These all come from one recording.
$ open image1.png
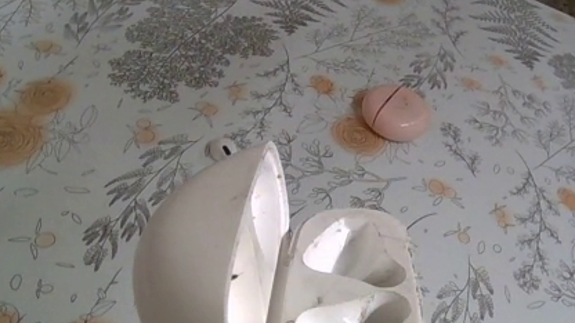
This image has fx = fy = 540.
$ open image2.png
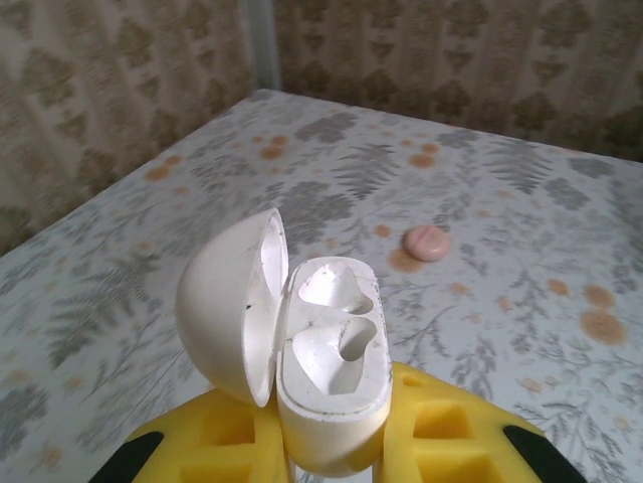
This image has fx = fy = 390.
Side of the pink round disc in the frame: right.
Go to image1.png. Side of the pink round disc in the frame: right.
